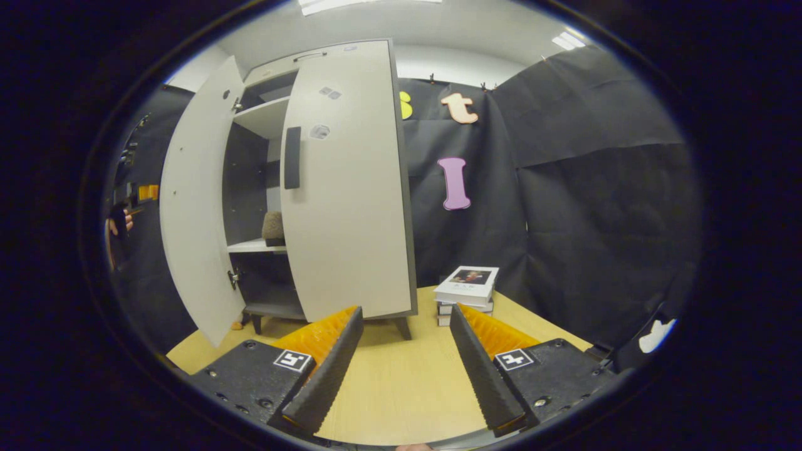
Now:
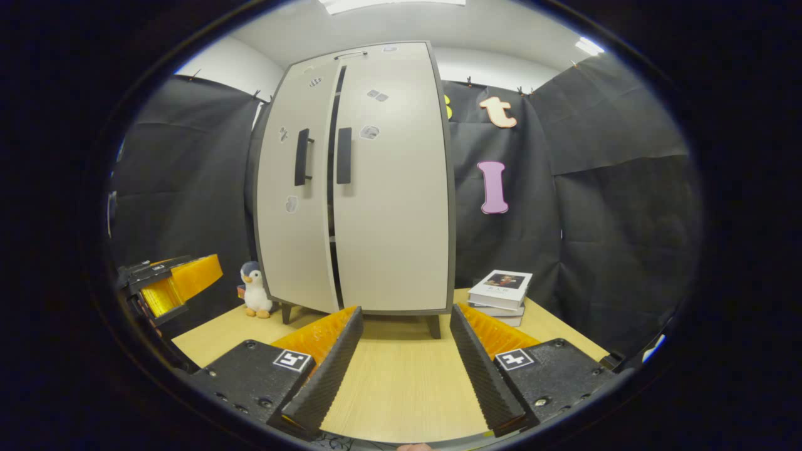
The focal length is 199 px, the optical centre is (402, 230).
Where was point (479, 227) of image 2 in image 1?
[441, 224]
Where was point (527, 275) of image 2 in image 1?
[494, 270]
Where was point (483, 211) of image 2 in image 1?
[445, 207]
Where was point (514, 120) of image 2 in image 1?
[475, 116]
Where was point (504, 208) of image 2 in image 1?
[466, 203]
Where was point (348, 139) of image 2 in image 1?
[297, 140]
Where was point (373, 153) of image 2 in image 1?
[324, 154]
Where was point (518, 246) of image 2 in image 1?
[482, 241]
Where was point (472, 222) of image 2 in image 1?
[435, 219]
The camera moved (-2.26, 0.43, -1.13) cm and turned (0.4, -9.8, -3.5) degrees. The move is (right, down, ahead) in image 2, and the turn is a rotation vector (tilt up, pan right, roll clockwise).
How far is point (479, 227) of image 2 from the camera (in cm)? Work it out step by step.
Match in image 1: (441, 224)
Lens distortion: small
Without the rotation = (441, 224) rotated by (-0.4, 9.8, 3.5) degrees = (478, 229)
Shift in y = 229 - 227 = 2 px, too small to triangulate
Depth by eye: about 91.6 cm
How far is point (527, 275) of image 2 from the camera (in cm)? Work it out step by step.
Match in image 1: (494, 270)
Lens distortion: too large to triangulate
Depth by eye: about 57.9 cm
